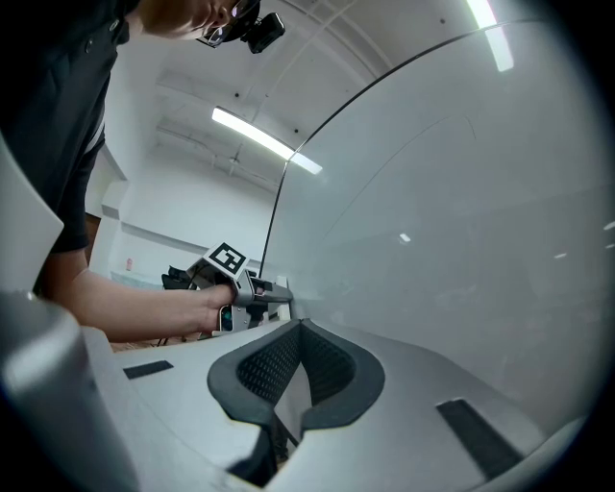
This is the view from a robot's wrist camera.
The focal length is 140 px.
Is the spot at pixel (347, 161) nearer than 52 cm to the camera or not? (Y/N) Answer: Y.
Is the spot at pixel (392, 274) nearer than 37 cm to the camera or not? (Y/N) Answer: Y.
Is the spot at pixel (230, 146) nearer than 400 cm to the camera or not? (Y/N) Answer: Y.
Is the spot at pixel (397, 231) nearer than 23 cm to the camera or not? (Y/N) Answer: Y.
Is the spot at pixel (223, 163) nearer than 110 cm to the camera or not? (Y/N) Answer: N.
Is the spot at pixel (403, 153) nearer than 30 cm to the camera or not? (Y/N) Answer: Y.
